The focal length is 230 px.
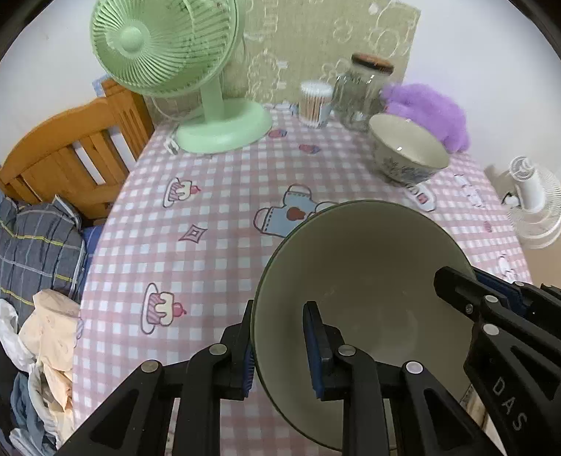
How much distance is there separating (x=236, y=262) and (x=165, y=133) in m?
0.31

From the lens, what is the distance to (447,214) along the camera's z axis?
0.883ft

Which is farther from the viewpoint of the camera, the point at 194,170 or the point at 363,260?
the point at 194,170

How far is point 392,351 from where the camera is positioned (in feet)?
0.38

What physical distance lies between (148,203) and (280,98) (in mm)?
329

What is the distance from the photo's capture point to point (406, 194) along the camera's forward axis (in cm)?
28.5

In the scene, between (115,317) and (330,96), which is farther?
(330,96)

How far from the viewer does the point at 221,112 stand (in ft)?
1.10

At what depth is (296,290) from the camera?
0.11m

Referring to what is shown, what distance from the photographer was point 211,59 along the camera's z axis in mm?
185

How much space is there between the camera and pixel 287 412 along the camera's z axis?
0.06 meters

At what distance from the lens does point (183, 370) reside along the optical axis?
62 millimetres

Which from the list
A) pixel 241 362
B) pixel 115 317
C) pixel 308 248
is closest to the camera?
pixel 241 362

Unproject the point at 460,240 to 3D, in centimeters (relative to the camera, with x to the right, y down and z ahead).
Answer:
(25.4, 1.1, 24.4)

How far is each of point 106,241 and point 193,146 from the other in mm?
193

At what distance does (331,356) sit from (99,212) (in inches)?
35.62

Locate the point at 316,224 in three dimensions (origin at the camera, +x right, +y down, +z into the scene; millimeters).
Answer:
(18, -2, 110)

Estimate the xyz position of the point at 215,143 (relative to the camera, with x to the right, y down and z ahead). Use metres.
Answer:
(-0.098, -0.131, 0.319)

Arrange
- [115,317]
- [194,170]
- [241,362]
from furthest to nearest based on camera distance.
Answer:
1. [194,170]
2. [115,317]
3. [241,362]

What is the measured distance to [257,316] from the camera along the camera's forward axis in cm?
8.5

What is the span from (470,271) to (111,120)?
0.63 meters

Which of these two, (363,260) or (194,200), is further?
(194,200)

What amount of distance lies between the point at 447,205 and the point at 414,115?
0.619 feet
